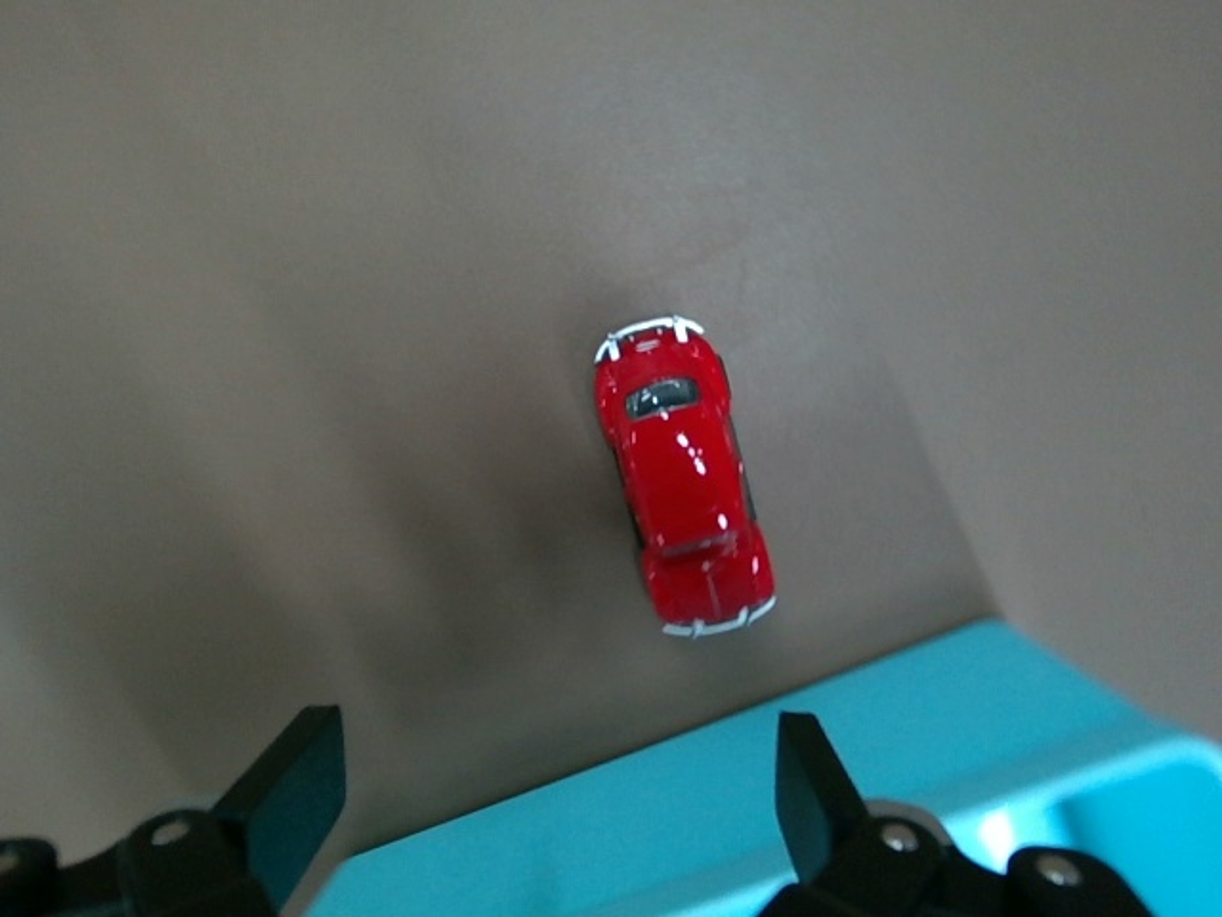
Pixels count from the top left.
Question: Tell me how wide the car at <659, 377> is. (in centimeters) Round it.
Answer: Just about 4cm.

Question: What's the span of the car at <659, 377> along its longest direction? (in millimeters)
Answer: Looks like 117mm.

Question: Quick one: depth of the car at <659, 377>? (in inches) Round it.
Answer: 10in.

